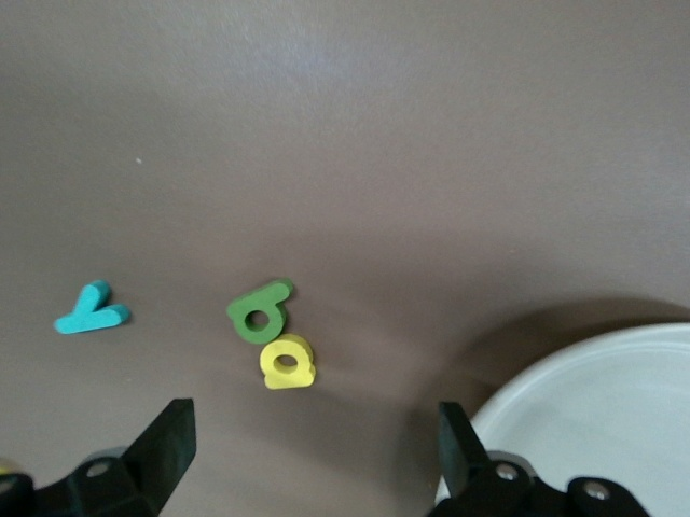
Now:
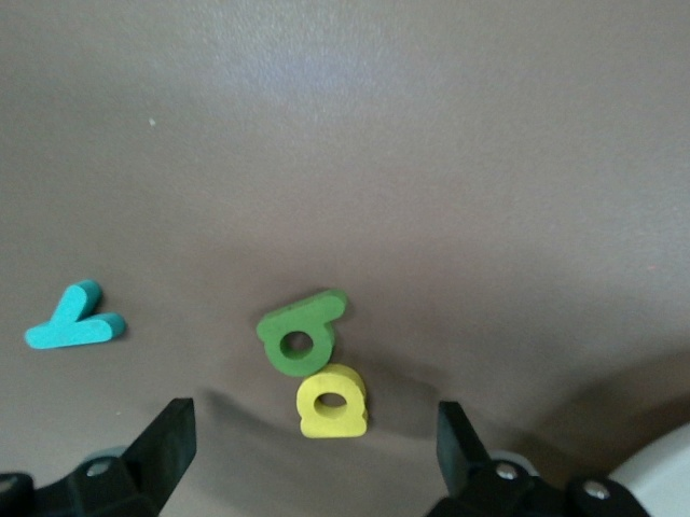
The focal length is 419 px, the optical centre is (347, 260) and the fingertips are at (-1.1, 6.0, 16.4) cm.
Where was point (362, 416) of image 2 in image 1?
[309, 370]
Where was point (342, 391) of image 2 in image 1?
[293, 353]
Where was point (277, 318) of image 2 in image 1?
[241, 301]
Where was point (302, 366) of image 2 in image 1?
[262, 336]
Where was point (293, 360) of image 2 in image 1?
[255, 332]
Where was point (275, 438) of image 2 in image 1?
[246, 391]
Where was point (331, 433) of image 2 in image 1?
[287, 385]
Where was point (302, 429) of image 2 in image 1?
[266, 383]
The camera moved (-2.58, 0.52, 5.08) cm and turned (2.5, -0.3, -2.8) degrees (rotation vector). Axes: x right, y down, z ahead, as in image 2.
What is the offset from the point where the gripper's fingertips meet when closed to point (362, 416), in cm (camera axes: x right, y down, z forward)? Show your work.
Match in image 1: (309, 370)
Lens distortion: small
Corrected for the turn = (309, 370) rotated by (-2.5, 0.3, 2.8) degrees = (305, 388)
Disparity in x = 305 - 362 = -57 px
Pixels from centre = 305 - 347 = -42 px
Depth = (focal length × move right - pixels from centre × move ahead) / disparity = (419 × (-2.58) - (-42) × 5.08) / (-57) = (-1081.02 - (-213.36)) / (-57) = -867.66 / (-57) = 15.2 cm
Right of the camera = (x - centre x) × depth / focal length = (362 - 347) × 15.2 / 419 = 0.5 cm
Down from the camera = (y - centre y) × depth / focal length = (416 - 260) × 15.2 / 419 = 5.7 cm
From the fingertips = (right, down, depth) - fingertips = (0.5, 5.7, 15.2) - (-1.1, 6.0, 16.4) = (1.6, -0.3, -1.2) cm
Would the fingertips close on that exact spot? yes
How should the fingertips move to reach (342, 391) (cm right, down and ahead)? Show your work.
Match in image 1: (293, 353)
Lens distortion: small
Corrected for the turn = (293, 353) rotated by (-2.5, 0.3, 2.8) degrees = (290, 370)
Disparity in x = 290 - 342 = -52 px
Pixels from centre = 290 - 347 = -57 px
Depth = (focal length × move right - pixels from centre × move ahead) / disparity = (419 × (-2.58) - (-57) × 5.08) / (-52) = (-1081.02 - (-289.56)) / (-52) = -791.46 / (-52) = 15.2 cm
Right of the camera = (x - centre x) × depth / focal length = (342 - 347) × 15.2 / 419 = -0.2 cm
Down from the camera = (y - centre y) × depth / focal length = (391 - 260) × 15.2 / 419 = 4.8 cm
From the fingertips = (right, down, depth) - fingertips = (-0.2, 4.8, 15.2) - (-1.1, 6.0, 16.4) = (0.9, -1.2, -1.2) cm
Would the fingertips close on that exact spot? maybe
